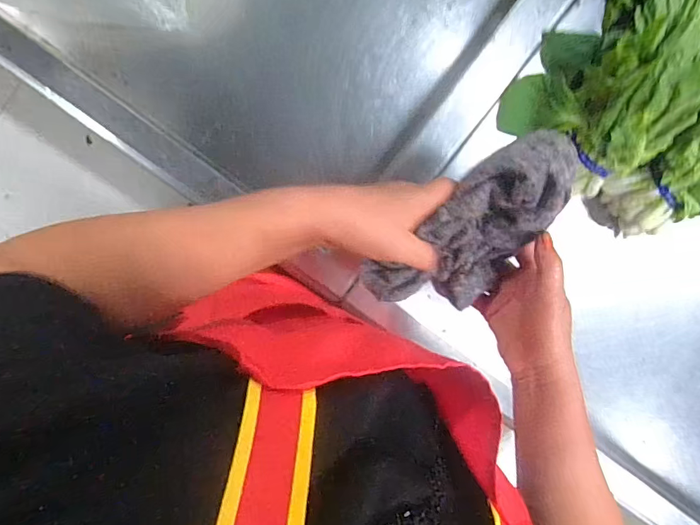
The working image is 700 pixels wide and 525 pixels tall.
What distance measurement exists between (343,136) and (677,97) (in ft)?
1.320

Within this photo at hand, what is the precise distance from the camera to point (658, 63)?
0.441m

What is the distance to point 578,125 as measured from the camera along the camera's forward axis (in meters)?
0.499

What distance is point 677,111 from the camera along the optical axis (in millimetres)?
458

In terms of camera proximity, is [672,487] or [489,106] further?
[672,487]

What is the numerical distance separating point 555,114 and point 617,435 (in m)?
0.554

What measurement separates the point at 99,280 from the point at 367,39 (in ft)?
1.545

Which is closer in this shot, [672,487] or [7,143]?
[672,487]

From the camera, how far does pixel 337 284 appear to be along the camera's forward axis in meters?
0.626

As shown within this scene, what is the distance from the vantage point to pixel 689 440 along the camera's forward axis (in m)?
0.715

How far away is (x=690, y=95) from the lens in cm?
44.9

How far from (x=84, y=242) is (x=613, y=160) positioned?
54.9 cm

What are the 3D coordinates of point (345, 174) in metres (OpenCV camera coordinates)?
(-0.005, -0.125, 0.623)

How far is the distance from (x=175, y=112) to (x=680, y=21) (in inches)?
25.20

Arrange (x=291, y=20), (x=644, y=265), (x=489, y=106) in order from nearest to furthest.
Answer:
(x=489, y=106), (x=291, y=20), (x=644, y=265)

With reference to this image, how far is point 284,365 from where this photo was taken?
0.245m

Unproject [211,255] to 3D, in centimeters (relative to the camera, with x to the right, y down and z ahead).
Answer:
(-9.6, -0.5, 31.5)

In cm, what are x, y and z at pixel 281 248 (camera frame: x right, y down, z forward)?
(-5.0, -1.1, 32.6)

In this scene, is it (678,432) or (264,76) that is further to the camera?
(678,432)

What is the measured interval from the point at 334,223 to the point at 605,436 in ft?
2.240

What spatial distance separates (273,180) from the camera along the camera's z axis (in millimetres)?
630

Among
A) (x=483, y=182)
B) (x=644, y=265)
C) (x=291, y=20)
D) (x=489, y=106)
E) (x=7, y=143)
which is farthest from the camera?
(x=7, y=143)

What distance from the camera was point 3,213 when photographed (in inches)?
51.49
